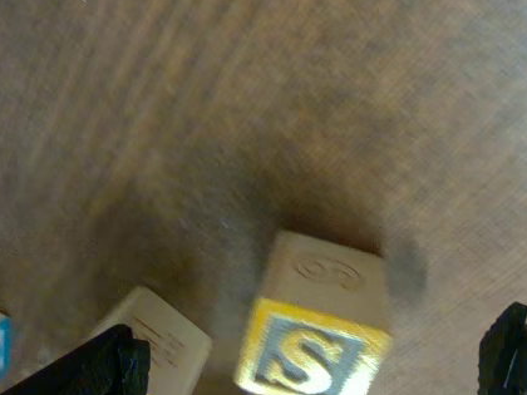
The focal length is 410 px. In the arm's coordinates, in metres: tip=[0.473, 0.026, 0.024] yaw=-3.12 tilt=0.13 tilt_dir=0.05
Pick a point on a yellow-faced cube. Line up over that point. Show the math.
Yellow-faced cube: at (316, 341)
Spot straight below the gripper: (294, 350)
Offset right in the image ≈ 0.005 m
Offset up in the image ≈ 0.003 m
Image right, in the arm's axes = (cos(yaw), sin(yaw)) = (cos(-3.12), sin(-3.12)) = (-1.000, -0.022)
Image up, in the arm's axes = (-sin(yaw), cos(yaw)) = (0.022, -1.000)
Move = offset right × image right + offset up × image up = 0.005 × (-1.000, -0.022) + 0.003 × (0.022, -1.000) = (-0.005, -0.003) m
Goal = tip + move = (0.473, 0.026) + (-0.005, -0.003) = (0.468, 0.023) m
Distance to move = √((-0.005)² + (-0.003)²) = 0.006 m
Lined up to begin with (within 0.02 m)? 0.006 < 0.02, so yes
